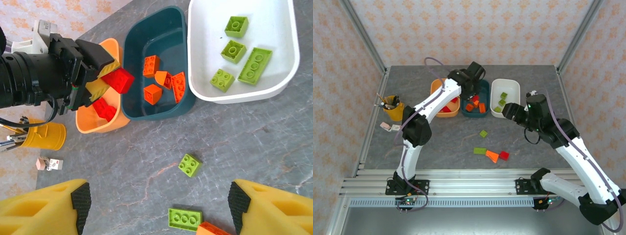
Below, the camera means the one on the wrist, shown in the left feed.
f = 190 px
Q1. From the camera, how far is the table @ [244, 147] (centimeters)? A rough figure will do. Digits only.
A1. 33

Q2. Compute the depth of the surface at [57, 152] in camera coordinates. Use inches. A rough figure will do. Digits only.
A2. 25

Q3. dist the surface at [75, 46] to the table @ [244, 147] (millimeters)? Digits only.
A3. 299

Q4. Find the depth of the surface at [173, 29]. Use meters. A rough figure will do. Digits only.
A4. 0.46

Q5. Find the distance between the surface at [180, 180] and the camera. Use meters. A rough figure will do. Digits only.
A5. 0.38

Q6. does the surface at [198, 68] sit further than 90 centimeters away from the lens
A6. no

